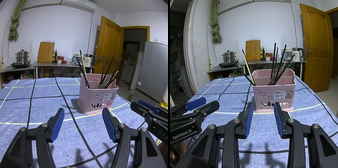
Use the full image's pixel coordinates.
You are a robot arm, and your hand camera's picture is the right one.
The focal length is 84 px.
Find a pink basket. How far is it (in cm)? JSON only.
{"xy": [274, 96], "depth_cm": 27.5}
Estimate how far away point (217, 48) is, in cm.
160.4
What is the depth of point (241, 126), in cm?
7.2
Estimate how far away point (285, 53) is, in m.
1.499
